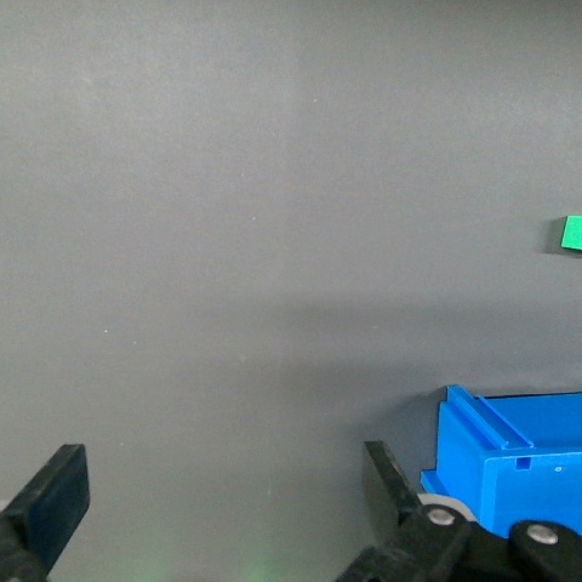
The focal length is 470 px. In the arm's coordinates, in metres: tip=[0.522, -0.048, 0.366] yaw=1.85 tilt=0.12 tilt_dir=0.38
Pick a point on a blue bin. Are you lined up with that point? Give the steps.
Blue bin: at (555, 457)
Spot straight below the gripper: (242, 283)
Offset right in the image ≈ 0.281 m
Offset up in the image ≈ -0.140 m
Image right, in the arm's axes = (cos(yaw), sin(yaw)) = (cos(1.85), sin(1.85)) = (-0.276, 0.961)
Image up, in the arm's axes = (-sin(yaw), cos(yaw)) = (-0.961, -0.276)
Move = offset right × image right + offset up × image up = 0.281 × (-0.276, 0.961) + (-0.140) × (-0.961, -0.276) = (0.057, 0.309) m
Target = tip + move = (0.522, -0.048) + (0.057, 0.309) = (0.579, 0.261) m
Distance to move = √(0.057² + 0.309²) = 0.314 m
Lined up (within 0.02 m)? 0.314 ≥ 0.02, so no
